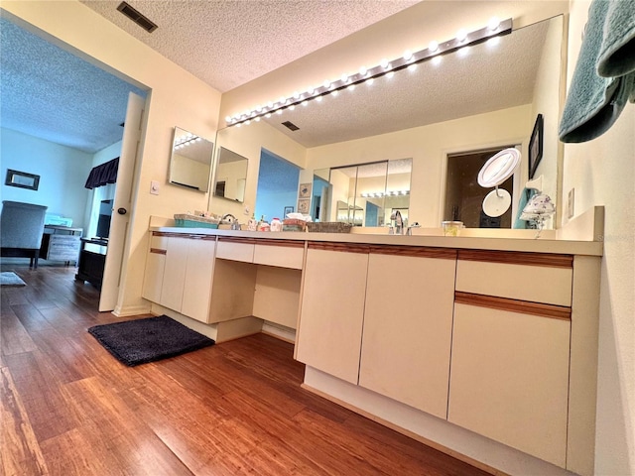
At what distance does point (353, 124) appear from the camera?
75.2 inches

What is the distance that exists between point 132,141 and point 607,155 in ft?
10.4

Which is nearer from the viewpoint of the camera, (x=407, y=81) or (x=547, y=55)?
(x=547, y=55)

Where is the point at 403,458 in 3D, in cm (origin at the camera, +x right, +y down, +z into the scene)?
(32, 82, 91)

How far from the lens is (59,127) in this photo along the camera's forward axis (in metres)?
4.21

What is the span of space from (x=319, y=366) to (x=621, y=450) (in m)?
0.97

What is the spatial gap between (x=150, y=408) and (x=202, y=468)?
44cm

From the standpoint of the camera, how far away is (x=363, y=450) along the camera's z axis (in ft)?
3.06

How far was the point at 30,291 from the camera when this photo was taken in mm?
2678

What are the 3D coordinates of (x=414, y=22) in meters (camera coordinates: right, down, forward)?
(0.66, -1.46, 1.65)

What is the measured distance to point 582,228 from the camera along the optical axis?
0.82 metres

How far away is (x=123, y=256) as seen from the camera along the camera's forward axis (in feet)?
7.61

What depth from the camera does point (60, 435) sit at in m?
0.86

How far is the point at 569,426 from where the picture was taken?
2.36 ft

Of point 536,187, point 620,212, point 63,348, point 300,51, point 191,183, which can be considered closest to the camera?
point 620,212

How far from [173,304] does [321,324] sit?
145 cm

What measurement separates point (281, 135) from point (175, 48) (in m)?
1.23

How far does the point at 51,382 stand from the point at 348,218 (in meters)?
1.82

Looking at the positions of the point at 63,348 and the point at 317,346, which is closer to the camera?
the point at 317,346

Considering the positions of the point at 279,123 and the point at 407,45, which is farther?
the point at 279,123

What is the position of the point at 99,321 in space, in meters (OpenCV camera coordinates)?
(-1.79, 0.69, 2.01)

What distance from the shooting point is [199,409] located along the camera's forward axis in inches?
42.4

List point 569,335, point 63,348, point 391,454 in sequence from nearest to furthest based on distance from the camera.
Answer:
point 569,335, point 391,454, point 63,348
